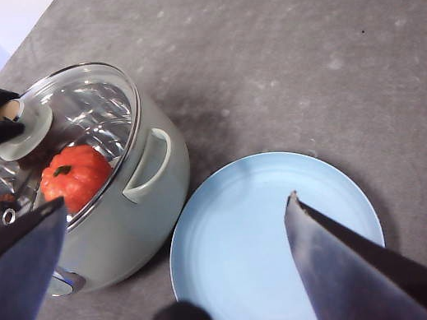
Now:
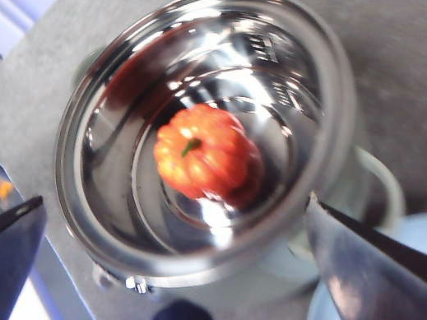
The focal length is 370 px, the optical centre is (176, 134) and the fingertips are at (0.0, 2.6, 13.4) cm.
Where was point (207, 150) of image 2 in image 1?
[75, 170]
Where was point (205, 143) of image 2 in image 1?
[73, 167]
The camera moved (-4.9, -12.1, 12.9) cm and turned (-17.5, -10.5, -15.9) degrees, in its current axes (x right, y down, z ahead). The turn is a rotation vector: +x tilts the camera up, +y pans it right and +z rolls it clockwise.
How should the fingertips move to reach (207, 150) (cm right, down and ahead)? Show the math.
Same point in image 1: (75, 170)
Lens distortion: small
Corrected for the turn = (75, 170) rotated by (17.5, 10.5, 15.9) degrees = (153, 38)
Disparity in y = 38 − 150 = -112 px
Pixels from centre = 38 − 134 = -96 px
Depth = (focal length × move down − pixels from centre × move ahead) / disparity = (370 × (-12.1) − (-96) × 12.9) / (-112) = (-4477 − (-1238.4)) / (-112) = -3238.6 / (-112) = 28.9 cm
Right of the camera = (x − centre x) × depth / focal length = (207 − 176) × 28.9 / 370 = 2.4 cm
Down from the camera = (y − centre y) × depth / focal length = (150 − 134) × 28.9 / 370 = 1.2 cm
From the fingertips = (right, down, depth) − fingertips = (2.4, 1.2, 28.9) − (0.0, 2.6, 13.4) = (2.4, -1.4, 15.5) cm
Would the fingertips close on that exact spot? no
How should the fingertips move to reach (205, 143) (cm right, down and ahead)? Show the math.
Same point in image 1: (73, 167)
Lens distortion: small
Corrected for the turn = (73, 167) rotated by (17.5, 10.5, 15.9) degrees = (152, 34)
Disparity in y = 34 − 143 = -109 px
Pixels from centre = 34 − 134 = -100 px
Depth = (focal length × move down − pixels from centre × move ahead) / disparity = (370 × (-12.1) − (-100) × 12.9) / (-109) = (-4477 − (-1290)) / (-109) = -3187 / (-109) = 29.2 cm
Right of the camera = (x − centre x) × depth / focal length = (205 − 176) × 29.2 / 370 = 2.3 cm
Down from the camera = (y − centre y) × depth / focal length = (143 − 134) × 29.2 / 370 = 0.7 cm
From the fingertips = (right, down, depth) − fingertips = (2.3, 0.7, 29.2) − (0.0, 2.6, 13.4) = (2.3, -1.9, 15.8) cm
Would the fingertips close on that exact spot? no
